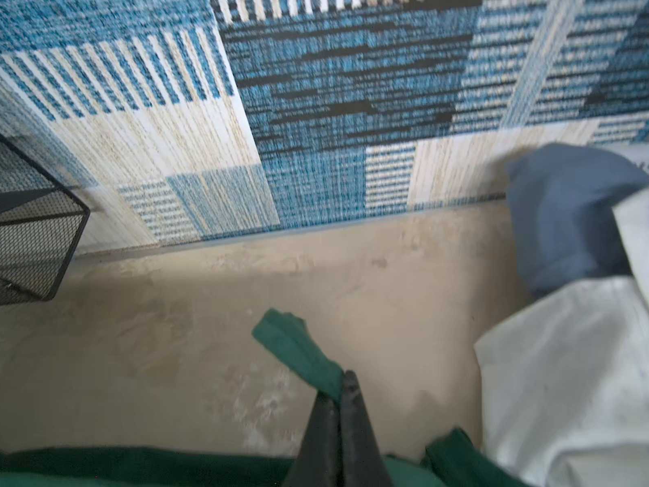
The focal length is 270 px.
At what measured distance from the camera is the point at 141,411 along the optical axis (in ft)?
1.014

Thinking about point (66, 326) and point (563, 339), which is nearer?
point (563, 339)

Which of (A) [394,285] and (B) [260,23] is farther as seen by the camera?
(A) [394,285]

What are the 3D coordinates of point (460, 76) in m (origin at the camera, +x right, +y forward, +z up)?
(0.156, 0.302, 0.177)

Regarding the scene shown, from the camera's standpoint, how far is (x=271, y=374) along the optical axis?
315 millimetres

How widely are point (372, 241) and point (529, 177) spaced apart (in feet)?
0.665

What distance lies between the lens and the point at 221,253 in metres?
0.419

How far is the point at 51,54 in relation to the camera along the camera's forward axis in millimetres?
264

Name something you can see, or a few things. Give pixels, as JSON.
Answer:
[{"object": "green t-shirt", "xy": [297, 350]}]

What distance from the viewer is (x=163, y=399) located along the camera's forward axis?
0.313 m

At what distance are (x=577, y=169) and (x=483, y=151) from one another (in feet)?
0.400

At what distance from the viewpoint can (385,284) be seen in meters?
0.361

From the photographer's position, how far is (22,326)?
0.387 meters

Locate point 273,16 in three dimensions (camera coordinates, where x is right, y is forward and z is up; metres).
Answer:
(-0.046, 0.252, 0.195)

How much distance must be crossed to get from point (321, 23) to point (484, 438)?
0.381 meters

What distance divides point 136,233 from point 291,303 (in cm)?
27.4

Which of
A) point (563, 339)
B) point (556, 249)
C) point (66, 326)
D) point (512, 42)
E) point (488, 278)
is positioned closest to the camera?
point (563, 339)

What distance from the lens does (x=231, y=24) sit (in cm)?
25.4
